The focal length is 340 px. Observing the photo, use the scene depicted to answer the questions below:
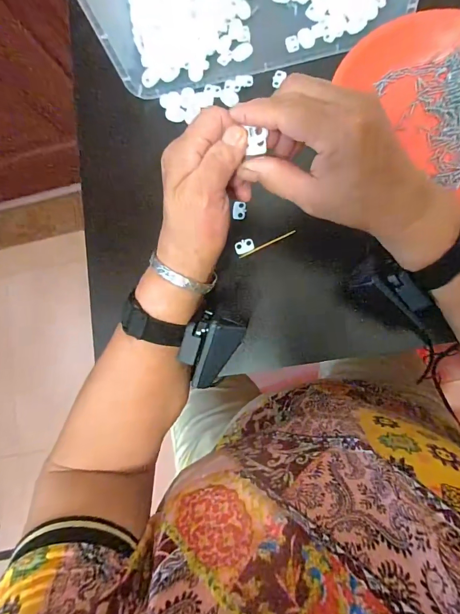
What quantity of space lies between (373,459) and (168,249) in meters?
0.203

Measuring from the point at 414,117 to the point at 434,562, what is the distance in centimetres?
35.0

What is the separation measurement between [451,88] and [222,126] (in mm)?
249

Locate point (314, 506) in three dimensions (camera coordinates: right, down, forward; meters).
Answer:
(0.056, 0.128, 0.232)

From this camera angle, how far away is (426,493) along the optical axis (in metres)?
0.217

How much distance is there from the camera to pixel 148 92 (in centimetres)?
36.5

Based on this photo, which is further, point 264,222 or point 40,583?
point 264,222

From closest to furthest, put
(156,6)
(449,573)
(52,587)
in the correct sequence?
(449,573) → (52,587) → (156,6)

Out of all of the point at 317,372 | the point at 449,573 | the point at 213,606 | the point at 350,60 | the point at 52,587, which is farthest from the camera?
the point at 317,372

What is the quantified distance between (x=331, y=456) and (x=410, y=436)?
6.2 centimetres

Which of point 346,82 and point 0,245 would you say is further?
point 0,245

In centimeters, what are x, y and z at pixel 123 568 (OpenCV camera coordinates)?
(-6.7, 16.5, 23.7)

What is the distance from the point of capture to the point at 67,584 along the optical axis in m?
0.223

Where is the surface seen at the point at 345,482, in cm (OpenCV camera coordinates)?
(7.9, 11.8, 24.0)

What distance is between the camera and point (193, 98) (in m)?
0.358

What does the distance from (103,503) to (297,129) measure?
0.332m

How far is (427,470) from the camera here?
23.0cm

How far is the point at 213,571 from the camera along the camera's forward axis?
0.705ft

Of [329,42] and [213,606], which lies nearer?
[213,606]

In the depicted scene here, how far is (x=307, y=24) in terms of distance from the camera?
33.4cm

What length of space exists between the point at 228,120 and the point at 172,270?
0.111 meters

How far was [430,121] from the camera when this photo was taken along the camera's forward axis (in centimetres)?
31.0

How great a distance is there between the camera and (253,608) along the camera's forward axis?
0.196 m
